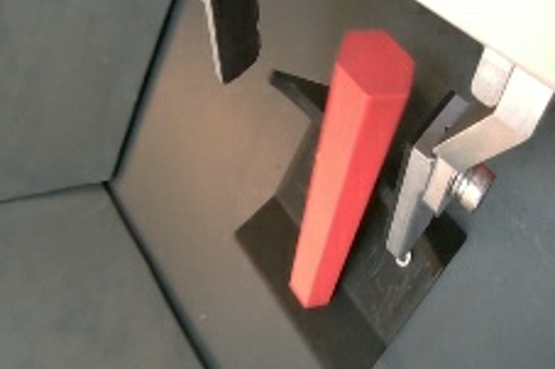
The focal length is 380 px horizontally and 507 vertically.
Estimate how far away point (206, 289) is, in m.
0.360
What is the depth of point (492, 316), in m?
0.232
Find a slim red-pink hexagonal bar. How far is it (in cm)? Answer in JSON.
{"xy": [372, 76], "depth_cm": 14.6}
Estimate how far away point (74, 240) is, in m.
0.403
